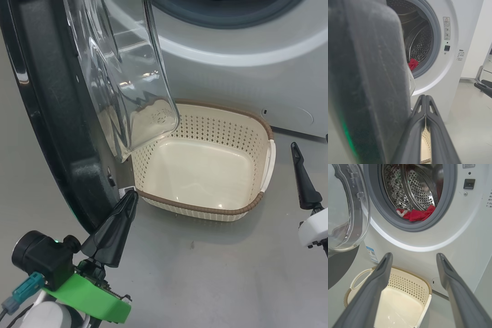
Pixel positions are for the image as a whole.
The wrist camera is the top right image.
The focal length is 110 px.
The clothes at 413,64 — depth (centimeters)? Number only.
50.7
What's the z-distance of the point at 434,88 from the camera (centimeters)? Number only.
49.4
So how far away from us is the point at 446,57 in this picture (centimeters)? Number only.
43.8
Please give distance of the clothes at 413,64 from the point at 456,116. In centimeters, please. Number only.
49.7
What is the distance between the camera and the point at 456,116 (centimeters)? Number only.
73.3
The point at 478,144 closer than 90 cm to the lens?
yes
